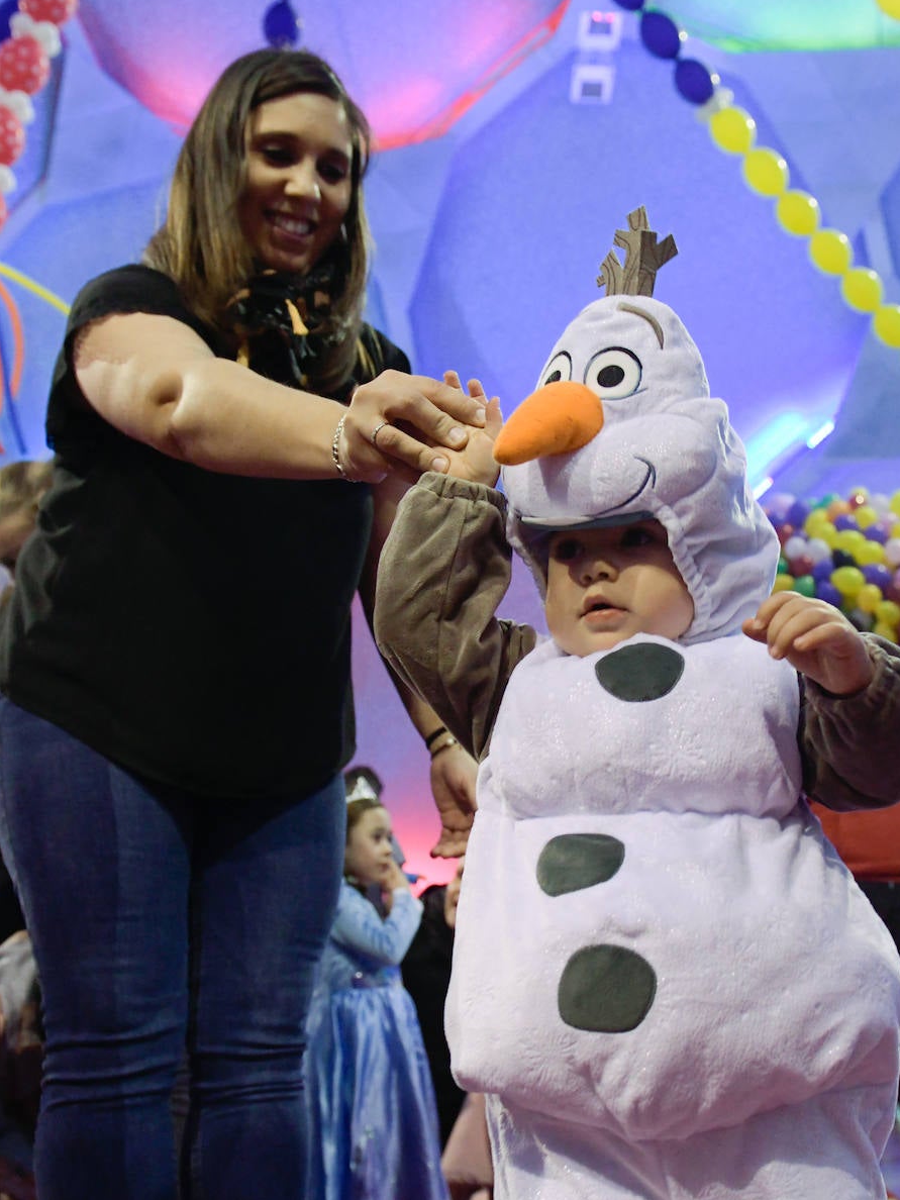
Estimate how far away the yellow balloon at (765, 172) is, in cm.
516.4
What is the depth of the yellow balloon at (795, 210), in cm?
523.0
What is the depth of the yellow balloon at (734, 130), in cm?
513.3
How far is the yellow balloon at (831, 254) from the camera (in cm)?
519.9
